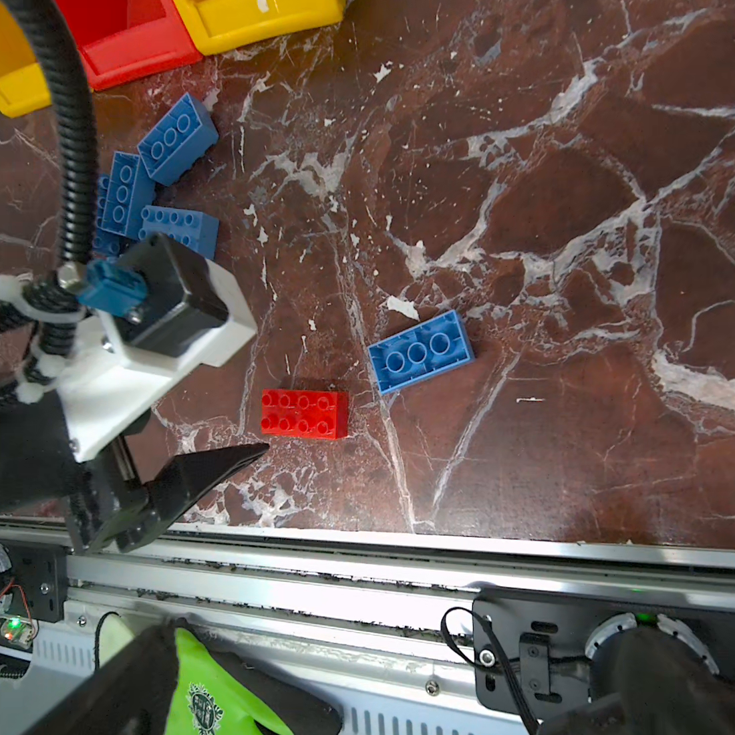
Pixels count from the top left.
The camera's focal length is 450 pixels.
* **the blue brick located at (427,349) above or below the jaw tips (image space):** above
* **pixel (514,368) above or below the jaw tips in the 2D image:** above
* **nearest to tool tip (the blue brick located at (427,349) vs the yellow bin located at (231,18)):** blue brick
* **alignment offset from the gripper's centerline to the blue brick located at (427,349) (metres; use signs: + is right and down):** 0.028, 0.024
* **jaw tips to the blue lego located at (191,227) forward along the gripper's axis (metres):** 0.321
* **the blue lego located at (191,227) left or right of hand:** left
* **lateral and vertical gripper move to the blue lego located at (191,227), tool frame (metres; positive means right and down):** -0.156, -0.034
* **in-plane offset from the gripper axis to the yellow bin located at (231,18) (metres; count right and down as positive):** -0.109, -0.165
